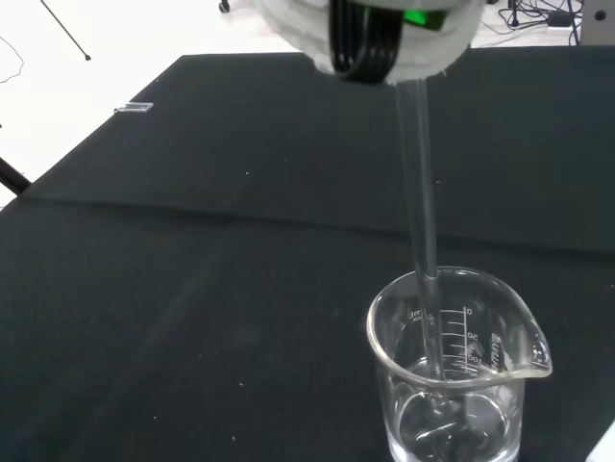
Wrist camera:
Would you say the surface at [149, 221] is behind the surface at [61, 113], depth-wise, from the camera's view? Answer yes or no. no
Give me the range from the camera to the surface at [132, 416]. 0.36 metres
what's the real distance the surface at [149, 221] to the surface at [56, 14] 3.74 metres
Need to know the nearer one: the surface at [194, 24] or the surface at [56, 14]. the surface at [194, 24]
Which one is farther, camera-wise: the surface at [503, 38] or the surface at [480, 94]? the surface at [503, 38]
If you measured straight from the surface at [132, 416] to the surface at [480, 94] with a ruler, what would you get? 0.44 metres
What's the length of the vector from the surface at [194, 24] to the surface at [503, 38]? 1.61 metres
